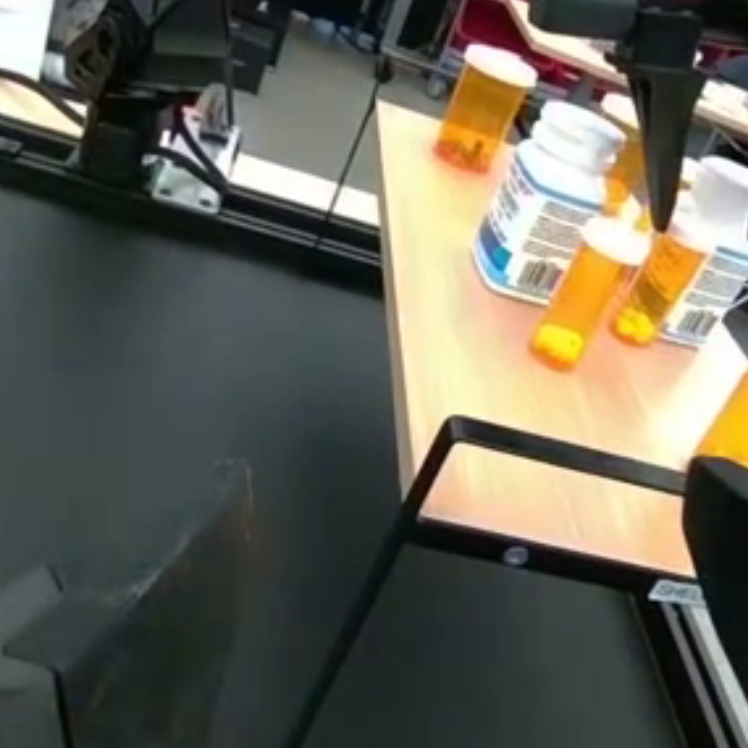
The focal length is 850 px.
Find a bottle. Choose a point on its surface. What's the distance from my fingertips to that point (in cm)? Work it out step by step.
Where the fingertips would meet: pixel (467, 488), depth ≈ 10.9 cm
Bottle: pixel (552, 192), depth ≈ 36.9 cm
Ahead = object depth − fingertip depth = 36.9 − 10.9 = 26.0 cm
Right of the fingertips ≈ 6.2 cm
Down from the fingertips ≈ -8.4 cm
Distance = √(ahead² + right² + down²) = √(26.0² + 6.2² + (-8.4)²) = 28.0 cm
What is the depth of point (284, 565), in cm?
41.5
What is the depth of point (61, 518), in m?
0.39
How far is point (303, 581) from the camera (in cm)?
41.2
